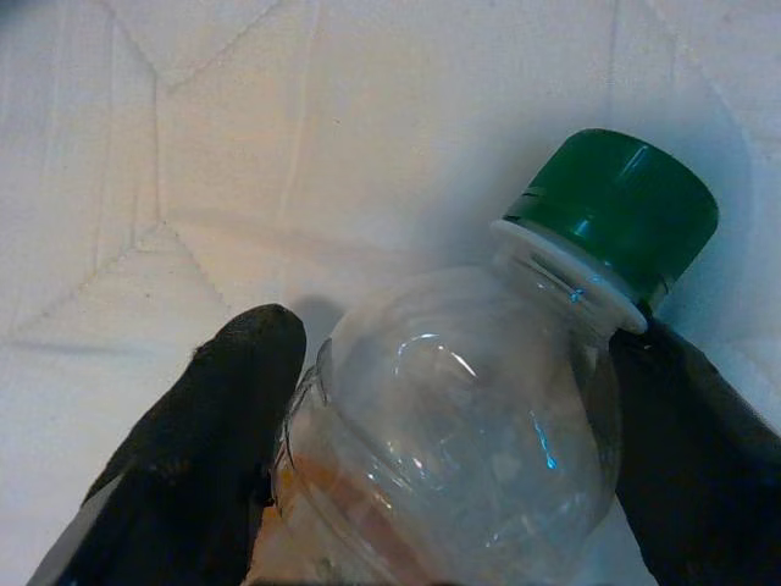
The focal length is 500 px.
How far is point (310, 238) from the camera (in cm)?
12.2
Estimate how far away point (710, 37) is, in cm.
9.7
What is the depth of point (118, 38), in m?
0.135
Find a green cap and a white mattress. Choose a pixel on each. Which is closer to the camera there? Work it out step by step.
Green cap: pixel (611, 194), depth ≈ 7.7 cm
White mattress: pixel (299, 153), depth ≈ 12.2 cm
Compare the depths: 7.7 < 12.2
Closer to the camera: green cap
